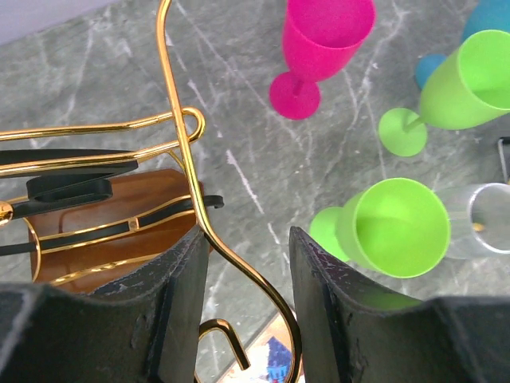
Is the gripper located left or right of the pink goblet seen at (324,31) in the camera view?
left
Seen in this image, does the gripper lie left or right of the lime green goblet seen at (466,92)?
left
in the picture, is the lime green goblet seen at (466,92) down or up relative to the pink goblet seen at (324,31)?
down
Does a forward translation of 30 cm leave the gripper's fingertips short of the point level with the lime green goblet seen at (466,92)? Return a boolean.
false
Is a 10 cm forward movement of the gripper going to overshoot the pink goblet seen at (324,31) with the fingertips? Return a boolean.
false
